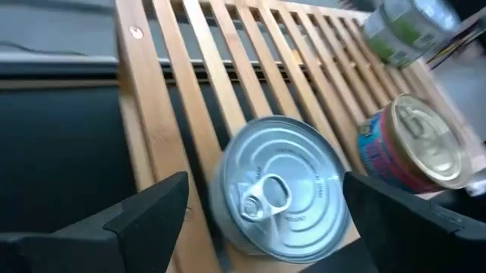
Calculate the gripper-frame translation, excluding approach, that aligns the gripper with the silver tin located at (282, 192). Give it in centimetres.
right by 1.1 cm; down by 2.0 cm

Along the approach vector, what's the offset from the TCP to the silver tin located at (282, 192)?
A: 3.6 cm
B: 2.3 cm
B

